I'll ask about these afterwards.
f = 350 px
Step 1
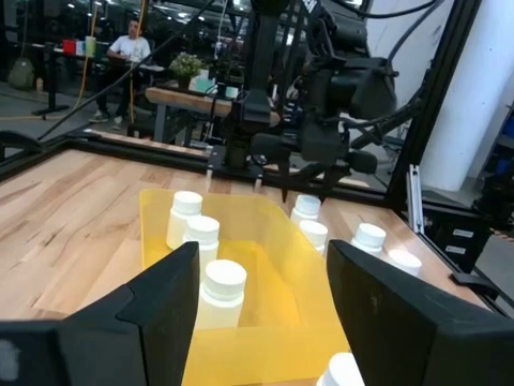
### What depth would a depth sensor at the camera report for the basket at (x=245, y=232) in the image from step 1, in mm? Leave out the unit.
496

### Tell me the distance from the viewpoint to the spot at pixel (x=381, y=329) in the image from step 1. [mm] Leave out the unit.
75

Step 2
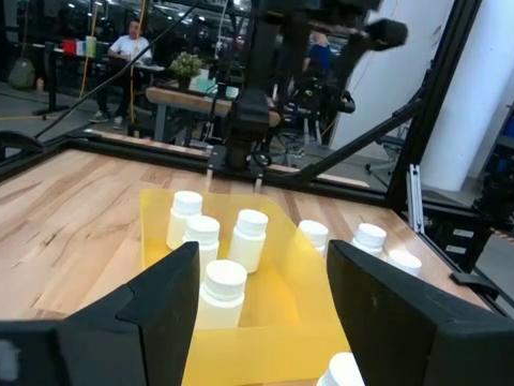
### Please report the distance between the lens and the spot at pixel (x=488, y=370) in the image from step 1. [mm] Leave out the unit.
48

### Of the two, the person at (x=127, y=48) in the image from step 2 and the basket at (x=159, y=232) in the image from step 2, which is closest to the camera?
basket

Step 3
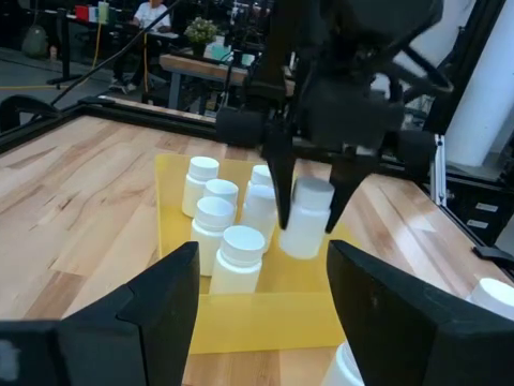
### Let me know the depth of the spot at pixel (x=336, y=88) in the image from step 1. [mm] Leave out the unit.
464

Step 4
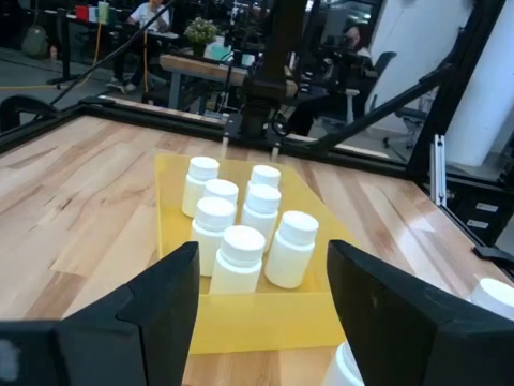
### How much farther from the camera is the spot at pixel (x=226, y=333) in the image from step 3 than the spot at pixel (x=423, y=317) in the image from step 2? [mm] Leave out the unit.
190

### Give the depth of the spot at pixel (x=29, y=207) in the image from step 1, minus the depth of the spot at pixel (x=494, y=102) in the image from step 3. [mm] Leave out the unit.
-3174

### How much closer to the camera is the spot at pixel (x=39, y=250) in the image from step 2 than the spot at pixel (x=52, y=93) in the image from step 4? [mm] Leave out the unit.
2910

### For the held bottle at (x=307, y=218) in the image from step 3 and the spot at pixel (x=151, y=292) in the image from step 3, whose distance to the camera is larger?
held bottle at (x=307, y=218) in the image from step 3

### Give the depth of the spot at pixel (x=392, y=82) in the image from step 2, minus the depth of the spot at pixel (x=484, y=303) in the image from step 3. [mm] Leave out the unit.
3604

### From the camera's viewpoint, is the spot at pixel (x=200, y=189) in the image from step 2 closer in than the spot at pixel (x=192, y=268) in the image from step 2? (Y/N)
N

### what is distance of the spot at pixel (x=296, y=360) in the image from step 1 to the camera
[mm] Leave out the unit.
278

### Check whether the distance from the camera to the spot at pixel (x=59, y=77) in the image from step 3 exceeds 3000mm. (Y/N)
Y

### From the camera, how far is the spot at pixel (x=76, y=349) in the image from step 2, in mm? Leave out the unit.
39

